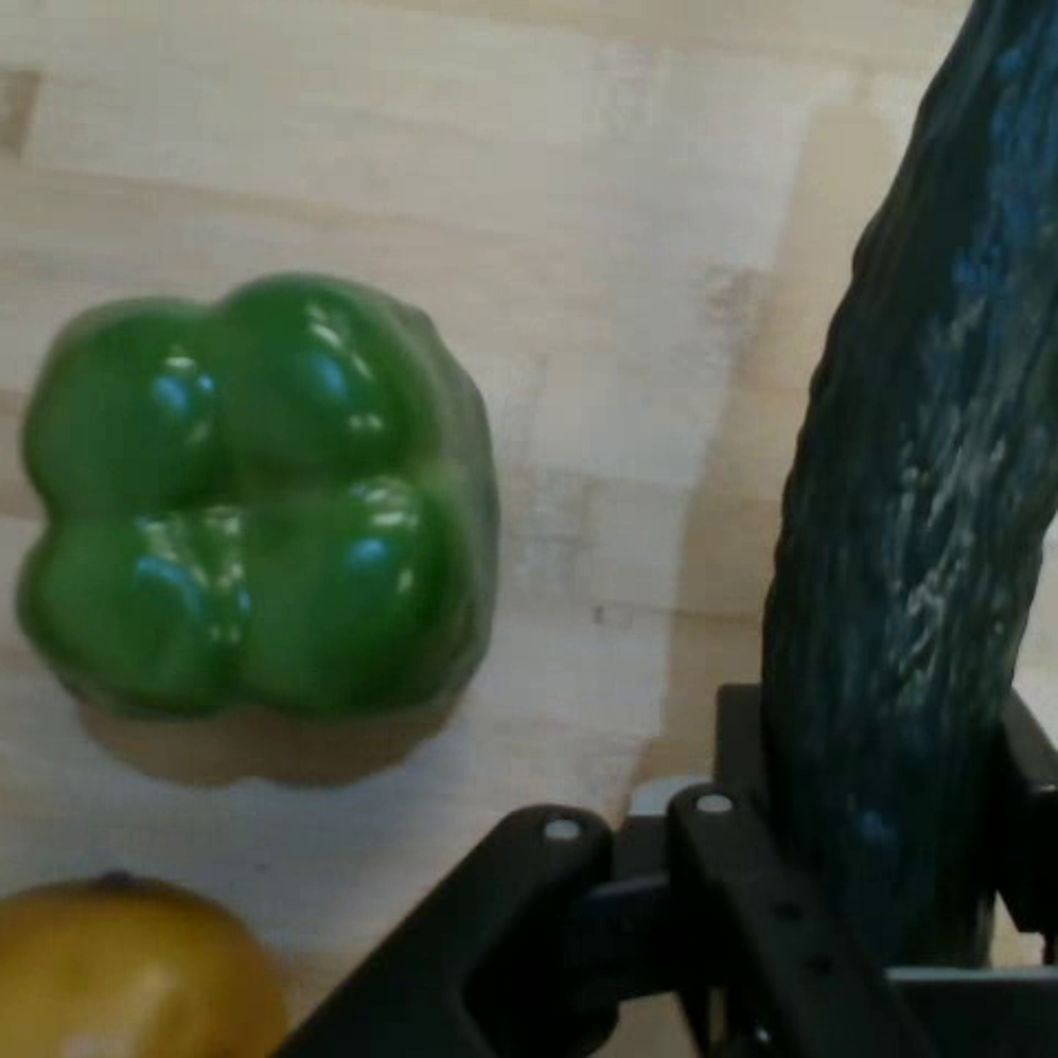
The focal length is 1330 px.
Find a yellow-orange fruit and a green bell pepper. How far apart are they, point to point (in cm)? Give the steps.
Yellow-orange fruit: pixel (89, 970), depth: about 18.3 cm
Green bell pepper: pixel (252, 532), depth: about 17.4 cm
Offset in the image plane: about 6.4 cm
Depth offset = 18.3 - 17.4 = 0.9 cm
Straight-line distance = sqrt(offset in the image plane^2 + depth offset^2) = sqrt(6.4^2 + 0.9^2) = 6.5 cm
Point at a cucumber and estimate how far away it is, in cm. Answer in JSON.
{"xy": [948, 441], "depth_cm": 14.8}
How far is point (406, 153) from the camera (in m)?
0.273
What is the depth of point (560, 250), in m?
0.267
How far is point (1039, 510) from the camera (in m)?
0.153
